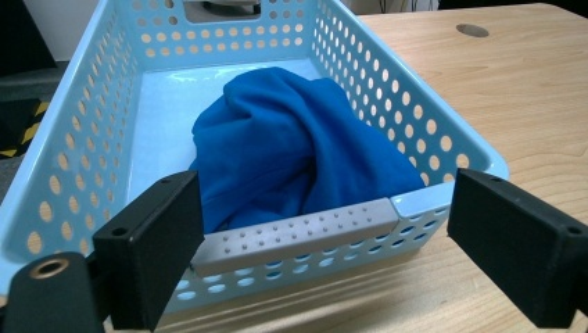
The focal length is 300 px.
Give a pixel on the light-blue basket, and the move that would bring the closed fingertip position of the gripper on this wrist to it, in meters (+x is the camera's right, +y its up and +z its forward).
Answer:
(298, 231), offset (-0.008, -0.016, -0.003)

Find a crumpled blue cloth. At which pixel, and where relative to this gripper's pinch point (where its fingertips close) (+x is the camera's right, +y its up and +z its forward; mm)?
[291, 146], offset (-11, 18, 47)

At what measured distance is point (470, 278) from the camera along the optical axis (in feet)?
0.619

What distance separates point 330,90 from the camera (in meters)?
0.188

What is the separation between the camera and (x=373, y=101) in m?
0.236

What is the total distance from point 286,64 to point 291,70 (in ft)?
0.043

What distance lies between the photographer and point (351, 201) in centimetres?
17.4

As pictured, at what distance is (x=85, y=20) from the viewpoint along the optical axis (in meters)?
1.243

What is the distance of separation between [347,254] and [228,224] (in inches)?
2.95

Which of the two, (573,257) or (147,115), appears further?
(147,115)

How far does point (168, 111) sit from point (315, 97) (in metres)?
0.170

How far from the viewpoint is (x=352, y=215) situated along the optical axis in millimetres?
116

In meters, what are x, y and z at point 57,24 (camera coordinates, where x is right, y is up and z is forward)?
(-0.979, 0.588, 1.234)

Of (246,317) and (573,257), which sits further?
(246,317)

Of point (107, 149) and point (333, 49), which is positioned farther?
point (333, 49)

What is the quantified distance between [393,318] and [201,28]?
310 millimetres

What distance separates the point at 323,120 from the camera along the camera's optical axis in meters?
0.172

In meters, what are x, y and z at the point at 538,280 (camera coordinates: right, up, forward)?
(0.054, -0.025, 0.066)

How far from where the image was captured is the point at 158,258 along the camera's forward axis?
0.221 ft
